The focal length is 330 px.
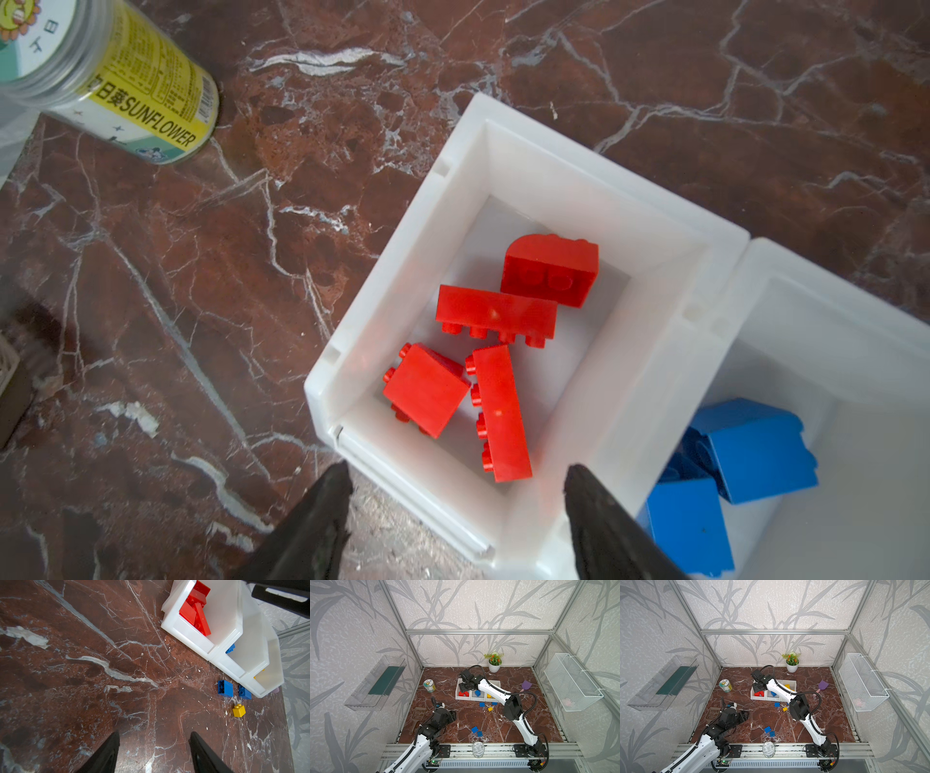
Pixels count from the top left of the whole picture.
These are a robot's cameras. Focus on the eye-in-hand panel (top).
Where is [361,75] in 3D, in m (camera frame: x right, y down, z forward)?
(-0.068, -0.149, 0.241)

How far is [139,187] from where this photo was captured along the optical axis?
0.850 feet

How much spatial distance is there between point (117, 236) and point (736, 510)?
452 millimetres

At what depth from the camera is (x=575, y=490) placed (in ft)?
0.279

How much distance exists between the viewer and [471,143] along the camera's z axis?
0.140 metres

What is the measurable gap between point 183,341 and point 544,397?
25.7 centimetres

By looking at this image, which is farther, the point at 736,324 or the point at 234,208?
the point at 234,208

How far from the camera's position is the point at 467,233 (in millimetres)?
214

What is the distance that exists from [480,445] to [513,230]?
127 millimetres

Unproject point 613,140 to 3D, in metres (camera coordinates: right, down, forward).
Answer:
(0.103, -0.091, 0.209)

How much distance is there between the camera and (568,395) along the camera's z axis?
0.185m

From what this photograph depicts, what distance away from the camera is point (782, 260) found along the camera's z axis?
0.117 metres

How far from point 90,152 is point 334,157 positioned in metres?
0.215

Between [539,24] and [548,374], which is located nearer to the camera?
[548,374]

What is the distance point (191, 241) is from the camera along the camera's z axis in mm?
247

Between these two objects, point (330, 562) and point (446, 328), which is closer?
point (330, 562)

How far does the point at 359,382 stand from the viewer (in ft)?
0.563

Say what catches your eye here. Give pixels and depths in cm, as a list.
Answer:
- red bricks (495, 310): 17.5 cm
